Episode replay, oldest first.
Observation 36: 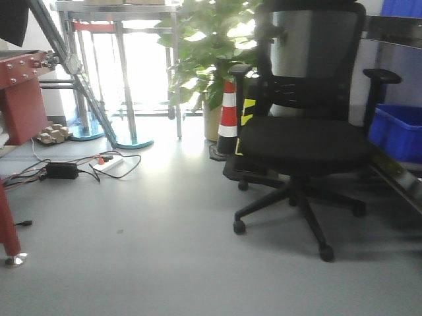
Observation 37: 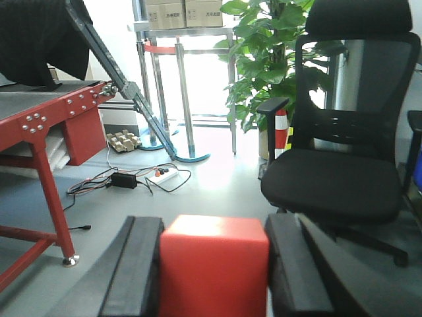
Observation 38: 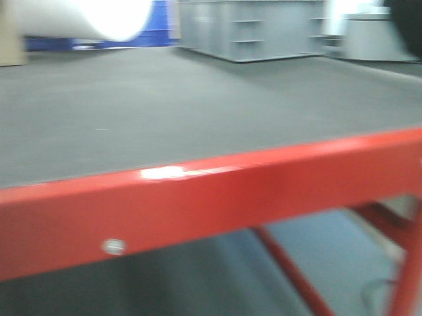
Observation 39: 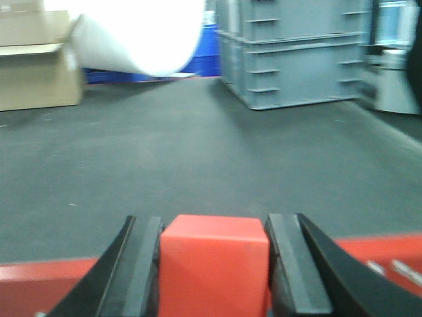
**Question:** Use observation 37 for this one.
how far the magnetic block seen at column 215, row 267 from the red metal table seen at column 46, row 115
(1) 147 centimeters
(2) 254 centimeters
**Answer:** 1

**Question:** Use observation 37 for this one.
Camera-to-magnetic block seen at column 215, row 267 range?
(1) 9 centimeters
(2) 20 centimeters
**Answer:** 1

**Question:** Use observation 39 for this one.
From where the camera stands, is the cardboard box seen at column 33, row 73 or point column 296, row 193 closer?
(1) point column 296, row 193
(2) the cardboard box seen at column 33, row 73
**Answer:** 1

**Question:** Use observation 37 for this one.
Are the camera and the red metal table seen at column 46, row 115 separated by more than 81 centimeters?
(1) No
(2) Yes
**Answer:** 2

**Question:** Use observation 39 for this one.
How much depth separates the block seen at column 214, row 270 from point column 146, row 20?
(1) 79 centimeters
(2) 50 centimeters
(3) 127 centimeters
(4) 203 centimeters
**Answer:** 3

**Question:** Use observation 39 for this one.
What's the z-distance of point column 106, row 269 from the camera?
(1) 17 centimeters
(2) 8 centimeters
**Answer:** 2

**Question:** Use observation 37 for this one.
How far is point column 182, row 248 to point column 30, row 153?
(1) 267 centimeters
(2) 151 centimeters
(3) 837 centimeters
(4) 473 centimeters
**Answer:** 2

